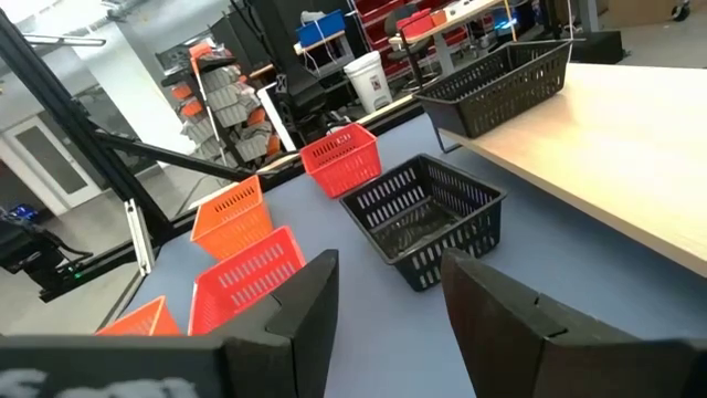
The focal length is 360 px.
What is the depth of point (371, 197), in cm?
40.6
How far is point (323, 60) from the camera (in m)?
4.084
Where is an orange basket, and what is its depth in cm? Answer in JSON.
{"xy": [241, 280], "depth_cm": 38.9}
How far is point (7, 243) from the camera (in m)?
0.643
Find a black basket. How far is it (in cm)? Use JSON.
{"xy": [423, 210], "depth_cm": 40.7}
